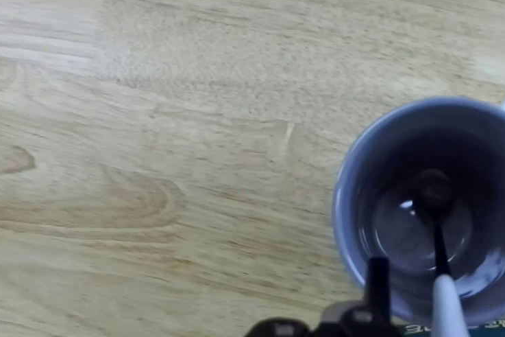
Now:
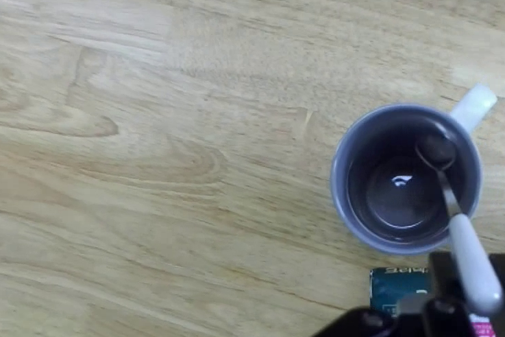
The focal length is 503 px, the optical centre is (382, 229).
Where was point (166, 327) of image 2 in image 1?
out of view
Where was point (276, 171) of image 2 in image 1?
[250, 205]
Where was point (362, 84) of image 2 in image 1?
[357, 86]
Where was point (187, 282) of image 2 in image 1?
out of view
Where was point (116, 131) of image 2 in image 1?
[32, 164]
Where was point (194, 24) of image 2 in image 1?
[132, 19]
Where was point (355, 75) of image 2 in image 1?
[347, 75]
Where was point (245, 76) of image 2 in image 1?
[203, 83]
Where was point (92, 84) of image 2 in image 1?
out of view
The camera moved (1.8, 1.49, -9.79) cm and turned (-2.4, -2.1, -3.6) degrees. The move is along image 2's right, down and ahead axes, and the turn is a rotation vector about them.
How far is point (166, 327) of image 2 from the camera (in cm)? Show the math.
Same point in image 1: out of view, so can't triangulate
Depth by eye ~ 41.3 cm
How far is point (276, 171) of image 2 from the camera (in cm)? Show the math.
Same point in image 1: (250, 205)
Lens distortion: small
With the camera's turn undone = (250, 205) rotated by (2.4, 2.1, 3.6) degrees = (272, 177)
Parallax in y = 177 - 171 = 6 px, too small to triangulate
Depth by eye ~ 40.7 cm
